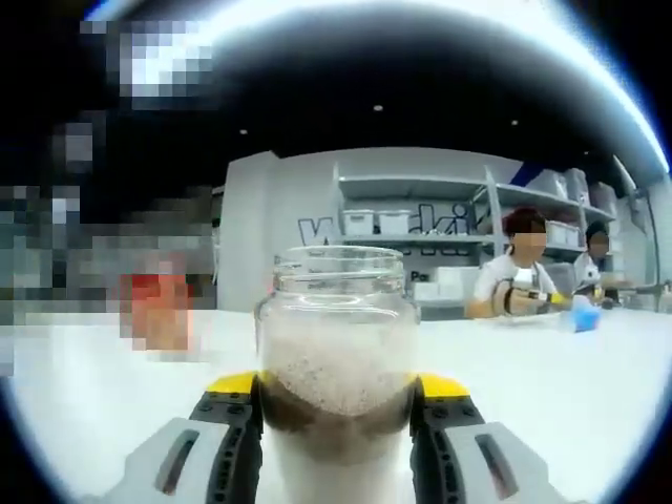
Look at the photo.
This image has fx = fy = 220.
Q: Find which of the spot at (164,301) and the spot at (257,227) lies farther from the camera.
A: The spot at (257,227)
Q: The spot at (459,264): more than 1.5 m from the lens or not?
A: Yes
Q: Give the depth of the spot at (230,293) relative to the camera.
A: 2.51 m
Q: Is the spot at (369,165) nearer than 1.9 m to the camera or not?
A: No
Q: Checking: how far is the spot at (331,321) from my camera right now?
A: 0.07 m
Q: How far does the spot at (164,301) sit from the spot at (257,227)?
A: 2.32 m
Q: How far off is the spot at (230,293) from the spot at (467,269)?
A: 2.61 m
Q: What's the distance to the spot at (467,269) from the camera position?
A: 1.76 m
